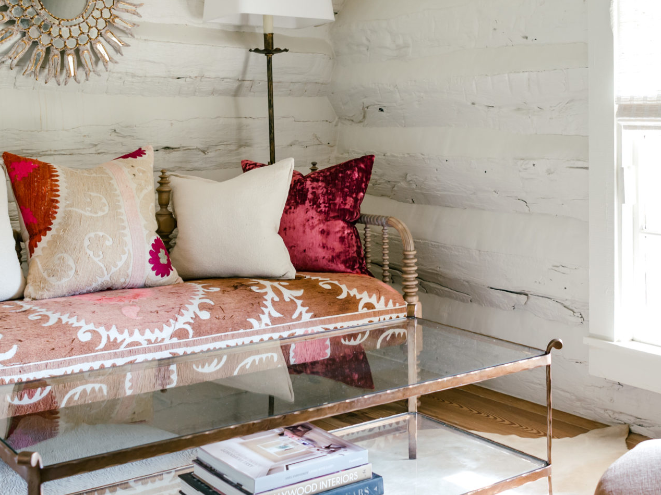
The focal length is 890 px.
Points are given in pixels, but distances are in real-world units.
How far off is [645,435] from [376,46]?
78.5 inches

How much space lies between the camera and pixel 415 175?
154 inches

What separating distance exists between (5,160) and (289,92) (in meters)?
1.45

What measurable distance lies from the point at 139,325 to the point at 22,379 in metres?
0.38

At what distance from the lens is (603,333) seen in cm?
307

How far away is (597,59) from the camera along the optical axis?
2.95 metres

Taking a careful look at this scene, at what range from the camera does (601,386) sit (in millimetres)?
3211

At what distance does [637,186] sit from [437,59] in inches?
42.5

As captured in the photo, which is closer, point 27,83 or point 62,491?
point 62,491

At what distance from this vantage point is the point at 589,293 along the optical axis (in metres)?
3.15

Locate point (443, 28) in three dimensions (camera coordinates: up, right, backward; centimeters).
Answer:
(90, 47, -360)

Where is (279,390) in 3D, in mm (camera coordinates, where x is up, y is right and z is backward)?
(-322, -113, -2055)

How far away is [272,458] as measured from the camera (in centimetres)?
202

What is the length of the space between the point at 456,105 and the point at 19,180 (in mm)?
1703

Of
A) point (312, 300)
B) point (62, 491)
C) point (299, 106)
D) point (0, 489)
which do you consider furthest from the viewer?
point (299, 106)

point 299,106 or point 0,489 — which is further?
point 299,106

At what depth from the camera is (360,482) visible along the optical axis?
2035 mm

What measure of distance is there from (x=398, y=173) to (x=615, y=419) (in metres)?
1.44

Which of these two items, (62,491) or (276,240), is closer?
(62,491)

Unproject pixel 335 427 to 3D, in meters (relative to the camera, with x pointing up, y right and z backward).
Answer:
(-0.56, 0.02, -2.86)

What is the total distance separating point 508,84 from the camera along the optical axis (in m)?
3.34

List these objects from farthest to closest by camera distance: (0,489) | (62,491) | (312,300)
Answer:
(312,300)
(0,489)
(62,491)

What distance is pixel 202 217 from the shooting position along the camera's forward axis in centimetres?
330
